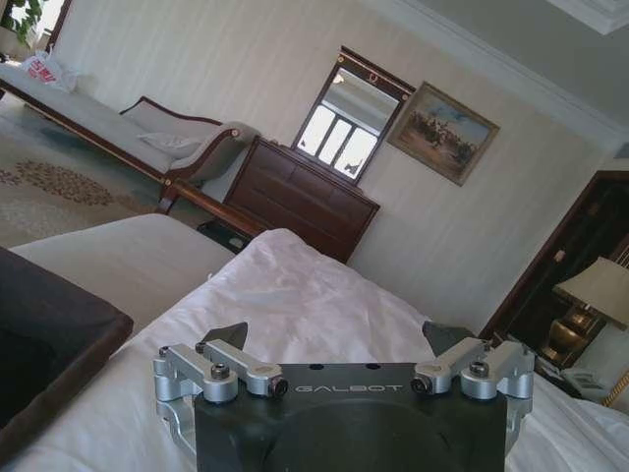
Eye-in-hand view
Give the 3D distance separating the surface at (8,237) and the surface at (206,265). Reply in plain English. ~1.00 m
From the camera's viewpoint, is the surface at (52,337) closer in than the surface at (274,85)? Yes
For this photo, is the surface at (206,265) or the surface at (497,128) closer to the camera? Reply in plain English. It's the surface at (206,265).
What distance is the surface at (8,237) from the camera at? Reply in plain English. 1.68 m, roughly.
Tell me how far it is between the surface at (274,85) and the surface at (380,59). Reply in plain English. I get 0.94 m.
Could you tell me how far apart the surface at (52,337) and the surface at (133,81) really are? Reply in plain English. Roughly 3.51 m in a straight line.
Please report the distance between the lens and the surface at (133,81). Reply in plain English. I'd estimate 3.44 m.
